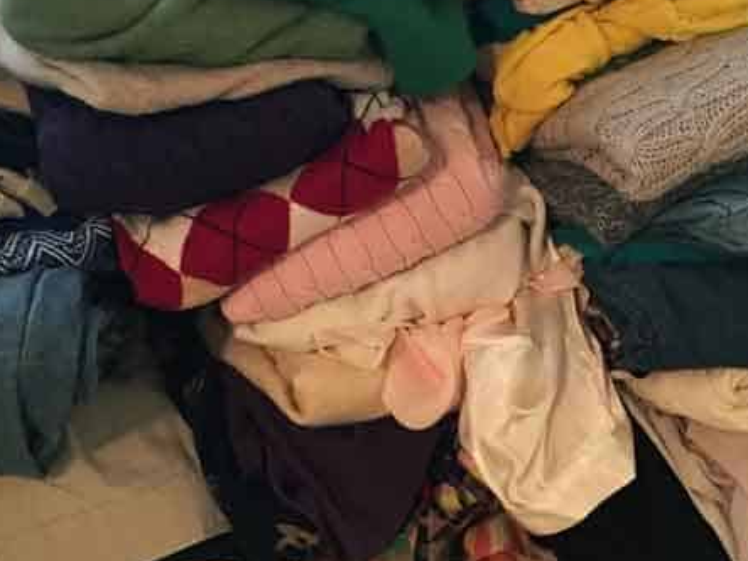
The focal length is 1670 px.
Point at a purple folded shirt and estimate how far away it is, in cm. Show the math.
Position in the image: (181, 149)
Opposite edges: (39, 166), (350, 122)
Span in the image = sqrt((350 - 39)^2 + (166 - 122)^2) = 314 px
Actual span ≈ 22.3 cm
Depth = focal length * actual span / span in the image = 1670 * 22.3 / 314 = 118.6 cm
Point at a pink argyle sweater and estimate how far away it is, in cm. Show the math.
Position in the image: (269, 213)
Opposite edges: (134, 284), (421, 136)
Span in the image = sqrt((421 - 134)^2 + (284 - 136)^2) = 323 px
Actual span ≈ 23.5 cm
Depth = focal length * actual span / span in the image = 1670 * 23.5 / 323 = 121.5 cm
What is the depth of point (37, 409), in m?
1.164
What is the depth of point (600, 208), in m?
1.223
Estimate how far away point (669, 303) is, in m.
1.205
